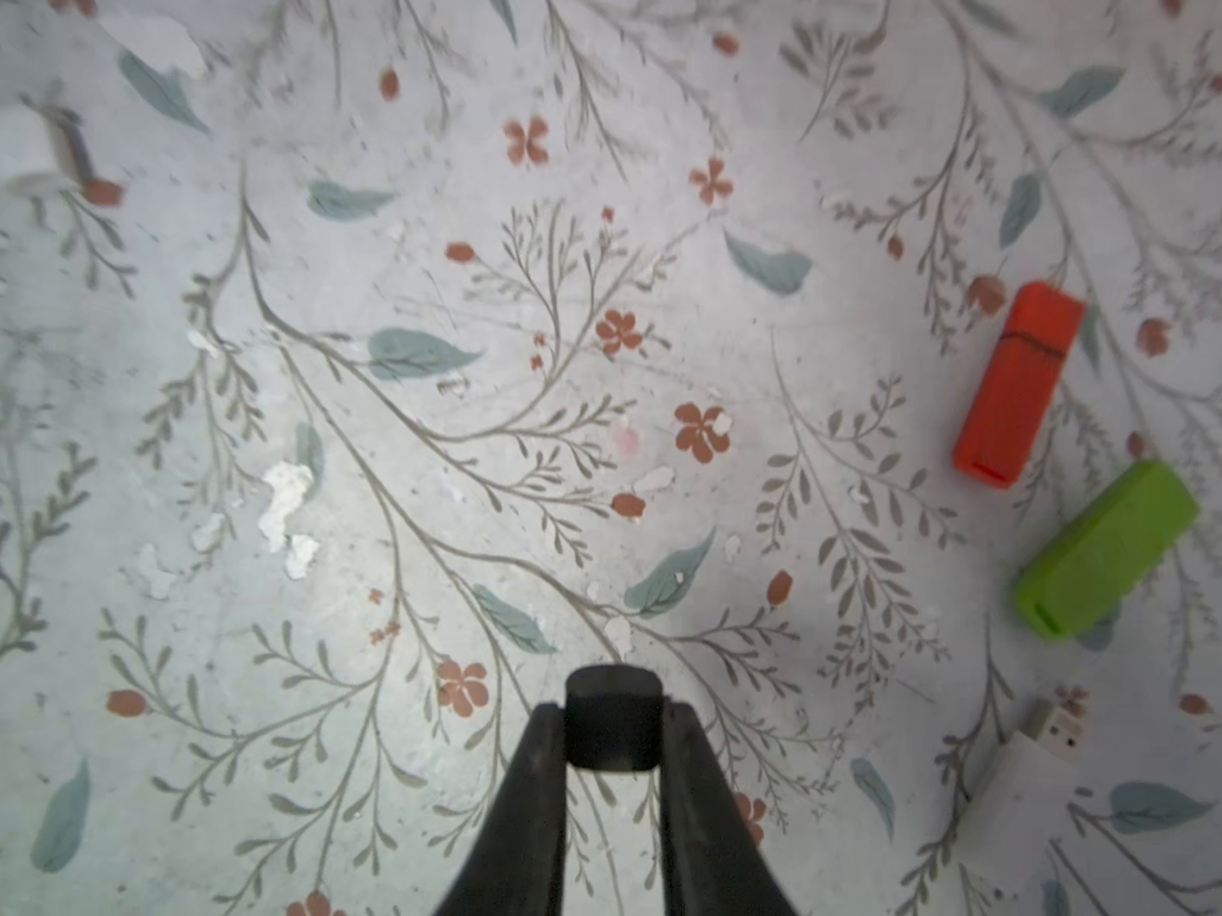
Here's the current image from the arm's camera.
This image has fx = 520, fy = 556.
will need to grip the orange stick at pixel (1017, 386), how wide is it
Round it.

2 cm.

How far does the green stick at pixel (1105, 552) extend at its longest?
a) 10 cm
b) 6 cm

b)

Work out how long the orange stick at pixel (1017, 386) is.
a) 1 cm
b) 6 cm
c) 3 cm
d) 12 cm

b)

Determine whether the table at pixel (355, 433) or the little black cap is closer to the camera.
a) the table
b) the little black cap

b)

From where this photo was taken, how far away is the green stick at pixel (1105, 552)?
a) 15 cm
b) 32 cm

a)

